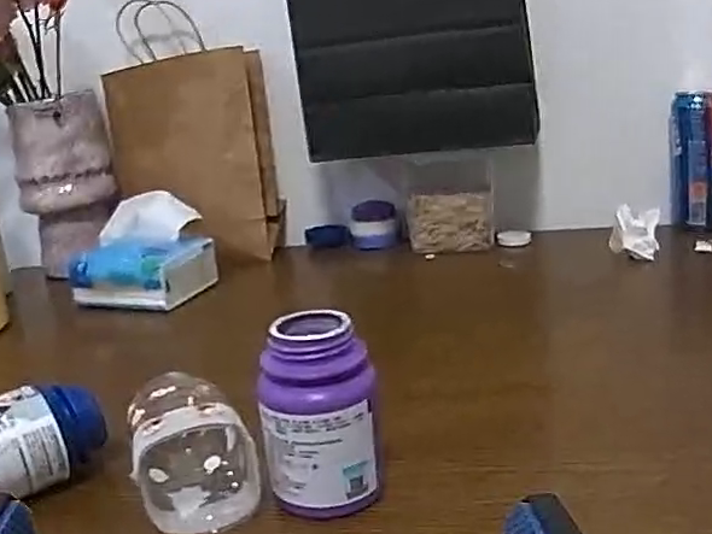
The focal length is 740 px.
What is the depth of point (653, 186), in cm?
82.7
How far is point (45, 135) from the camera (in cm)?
88.4
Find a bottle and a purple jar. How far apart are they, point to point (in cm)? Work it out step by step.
Bottle: at (197, 469), depth ≈ 36.0 cm
Purple jar: at (317, 376), depth ≈ 35.4 cm
Offset in the image plane ≈ 7.6 cm
Depth offset = 36.0 - 35.4 = 0.6 cm
Total distance = sqrt(offset in the image plane^2 + depth offset^2) = sqrt(7.6^2 + 0.6^2) = 7.6 cm
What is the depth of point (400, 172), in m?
0.91
